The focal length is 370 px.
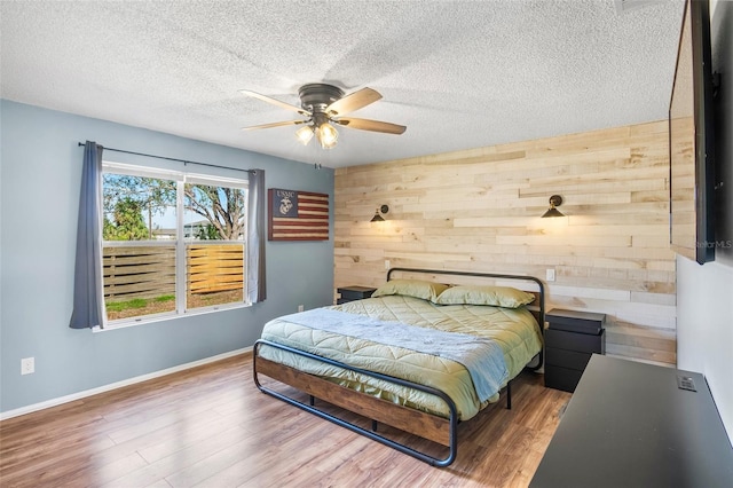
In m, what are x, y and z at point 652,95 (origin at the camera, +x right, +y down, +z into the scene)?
(2.18, -1.13, 2.79)

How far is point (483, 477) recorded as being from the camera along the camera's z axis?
2.26 metres

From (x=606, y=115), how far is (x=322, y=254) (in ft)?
13.1

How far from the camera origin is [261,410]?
3109 millimetres

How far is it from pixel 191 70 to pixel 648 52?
2810mm

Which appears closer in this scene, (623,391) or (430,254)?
(623,391)

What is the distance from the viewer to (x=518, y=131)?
3725mm

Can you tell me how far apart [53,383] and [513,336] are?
4020mm

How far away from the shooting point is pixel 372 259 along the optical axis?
215 inches

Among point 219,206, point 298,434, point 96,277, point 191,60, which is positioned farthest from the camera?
point 219,206

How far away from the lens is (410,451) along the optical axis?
2.47 m

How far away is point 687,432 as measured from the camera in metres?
1.07

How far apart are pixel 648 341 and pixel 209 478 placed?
381 centimetres

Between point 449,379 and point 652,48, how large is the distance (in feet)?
7.50

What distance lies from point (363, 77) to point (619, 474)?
2.38 m

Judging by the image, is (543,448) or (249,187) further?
(249,187)

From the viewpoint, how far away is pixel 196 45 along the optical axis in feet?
6.84

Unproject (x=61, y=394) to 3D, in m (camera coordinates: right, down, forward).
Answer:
(-2.69, 1.33, 3.23)

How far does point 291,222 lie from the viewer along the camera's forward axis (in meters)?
5.18

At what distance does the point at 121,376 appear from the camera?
3.60 metres

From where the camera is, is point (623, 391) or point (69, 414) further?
point (69, 414)

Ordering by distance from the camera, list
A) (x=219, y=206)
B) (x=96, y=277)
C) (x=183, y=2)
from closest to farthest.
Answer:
1. (x=183, y=2)
2. (x=96, y=277)
3. (x=219, y=206)

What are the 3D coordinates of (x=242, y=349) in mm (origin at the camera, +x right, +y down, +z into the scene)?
(-1577, 1345, 4652)
